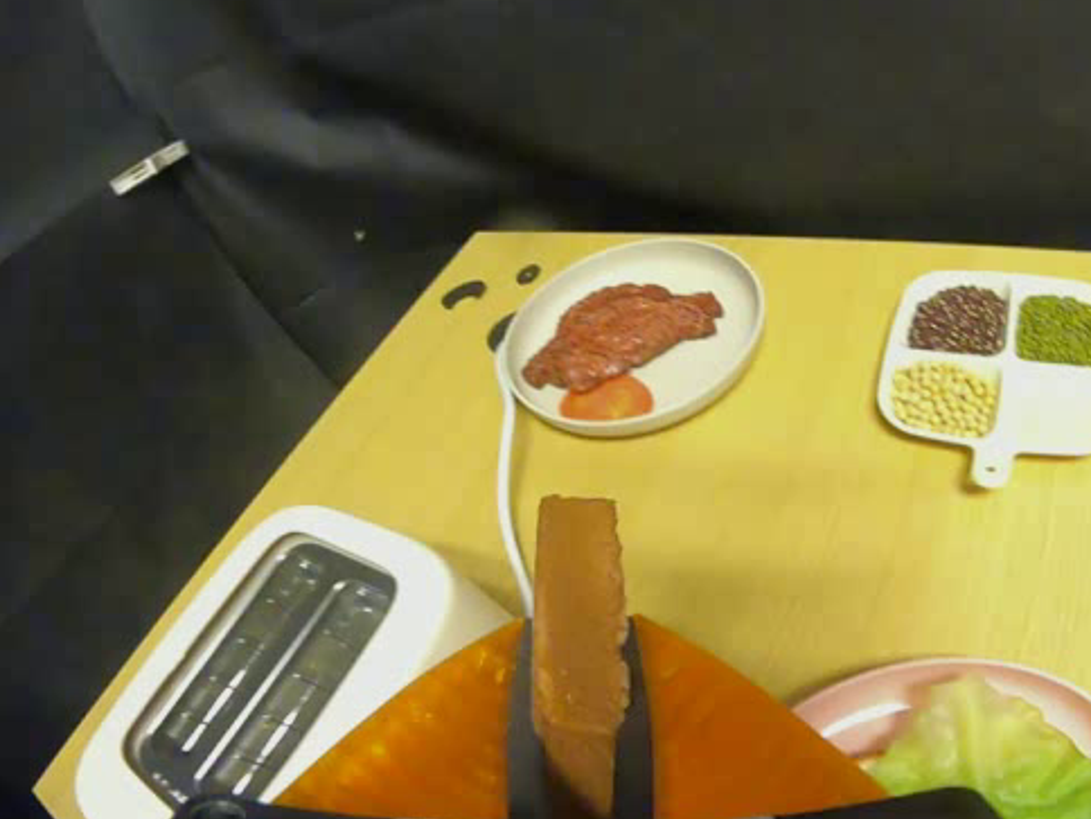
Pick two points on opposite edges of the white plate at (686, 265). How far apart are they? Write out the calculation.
Actual size: about 21.6 cm
Edges: (504, 371), (762, 306)
Size in pixels = sqrt((762 - 504)^2 + (371 - 306)^2) = 266 px
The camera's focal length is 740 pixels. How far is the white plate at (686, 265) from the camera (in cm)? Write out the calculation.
Depth = focal length * actual size / size in pixels = 740 * 21.6 / 266 = 60.1 cm
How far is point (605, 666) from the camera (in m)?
0.109
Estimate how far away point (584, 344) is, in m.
0.578
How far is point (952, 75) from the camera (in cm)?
49.8
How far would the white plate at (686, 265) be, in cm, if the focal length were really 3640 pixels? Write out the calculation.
Depth = focal length * actual size / size in pixels = 3640 * 21.6 / 266 = 295.6 cm
